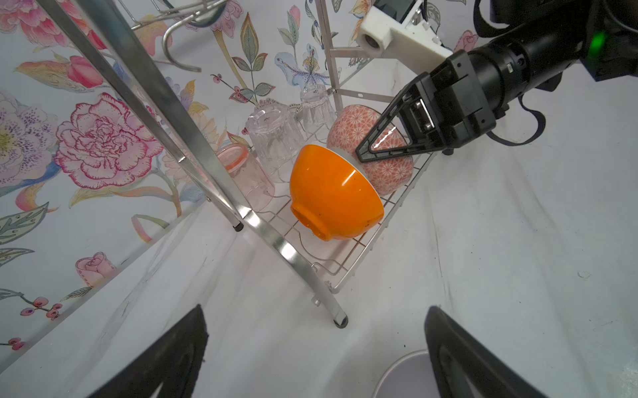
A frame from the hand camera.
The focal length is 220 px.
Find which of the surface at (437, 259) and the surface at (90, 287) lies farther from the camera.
The surface at (90, 287) is deeper.
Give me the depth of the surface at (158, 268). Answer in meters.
Estimated at 0.385 m.
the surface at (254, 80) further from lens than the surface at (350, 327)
Yes.
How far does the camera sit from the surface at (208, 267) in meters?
Depth: 0.358 m.
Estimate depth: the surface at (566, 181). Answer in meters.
Around 0.296 m.
